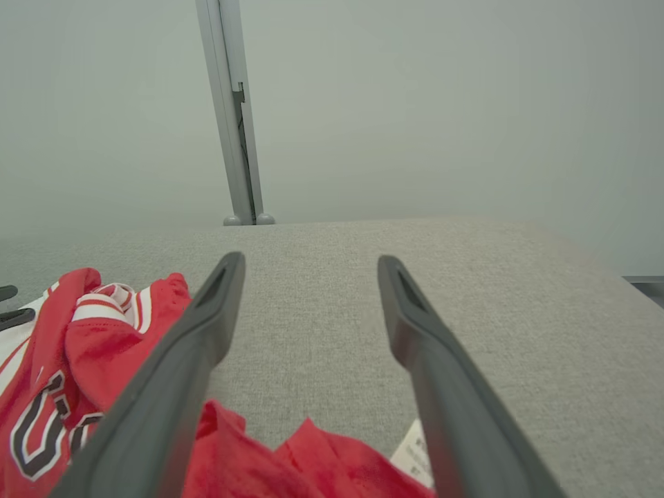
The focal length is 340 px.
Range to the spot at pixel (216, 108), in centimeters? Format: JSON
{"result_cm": 60.0}
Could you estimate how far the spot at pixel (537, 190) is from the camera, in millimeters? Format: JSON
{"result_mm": 698}
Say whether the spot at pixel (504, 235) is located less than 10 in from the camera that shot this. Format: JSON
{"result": false}
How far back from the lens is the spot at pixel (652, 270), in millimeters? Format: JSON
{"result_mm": 805}
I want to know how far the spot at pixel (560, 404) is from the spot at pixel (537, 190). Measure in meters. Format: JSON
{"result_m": 0.606}
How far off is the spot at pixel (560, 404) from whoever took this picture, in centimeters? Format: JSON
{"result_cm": 20.3}
